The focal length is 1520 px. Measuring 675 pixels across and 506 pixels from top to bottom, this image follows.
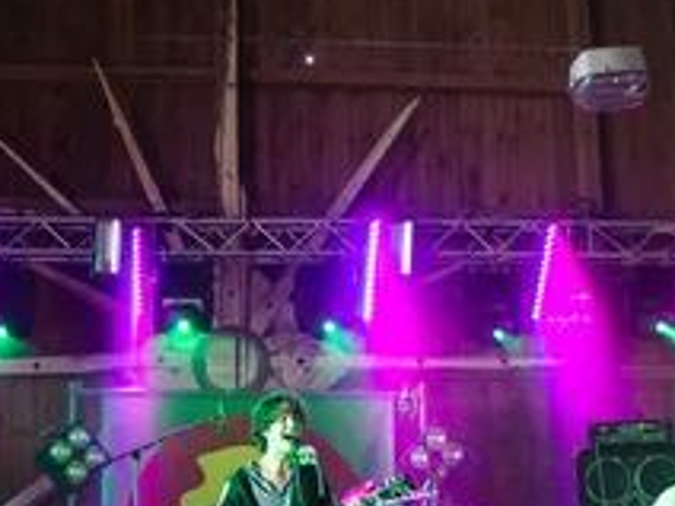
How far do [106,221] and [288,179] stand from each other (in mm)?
1895

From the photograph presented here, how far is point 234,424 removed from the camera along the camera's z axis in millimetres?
11832

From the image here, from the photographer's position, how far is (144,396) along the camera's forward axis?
11874 mm

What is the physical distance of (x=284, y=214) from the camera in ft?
41.0

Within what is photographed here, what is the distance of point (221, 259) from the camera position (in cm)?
1223

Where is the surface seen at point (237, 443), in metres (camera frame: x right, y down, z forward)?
(-0.79, 1.50, 11.79)

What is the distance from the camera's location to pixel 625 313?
12720 millimetres

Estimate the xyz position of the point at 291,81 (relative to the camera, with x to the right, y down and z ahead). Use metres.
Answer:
(-0.39, -1.43, 12.83)

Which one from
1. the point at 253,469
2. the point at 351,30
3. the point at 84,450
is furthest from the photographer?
the point at 351,30

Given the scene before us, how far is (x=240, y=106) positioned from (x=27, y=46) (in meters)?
1.85

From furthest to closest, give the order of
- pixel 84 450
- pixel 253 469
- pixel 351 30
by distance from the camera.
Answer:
pixel 351 30 > pixel 84 450 > pixel 253 469

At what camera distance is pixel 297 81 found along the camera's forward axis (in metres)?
12.8

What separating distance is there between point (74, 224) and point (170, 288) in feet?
2.99

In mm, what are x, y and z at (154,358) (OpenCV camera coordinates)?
(-1457, 835, 11993)

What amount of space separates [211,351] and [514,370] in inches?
98.6

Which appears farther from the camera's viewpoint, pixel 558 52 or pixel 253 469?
pixel 558 52

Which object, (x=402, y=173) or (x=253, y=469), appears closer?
(x=253, y=469)

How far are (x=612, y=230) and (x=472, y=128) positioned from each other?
5.30ft

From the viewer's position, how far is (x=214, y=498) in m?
11.6

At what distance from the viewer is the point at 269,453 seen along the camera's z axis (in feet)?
21.7

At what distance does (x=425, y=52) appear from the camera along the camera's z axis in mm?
13122

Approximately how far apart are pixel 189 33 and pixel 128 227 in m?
2.16

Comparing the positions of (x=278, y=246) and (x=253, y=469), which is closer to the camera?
(x=253, y=469)
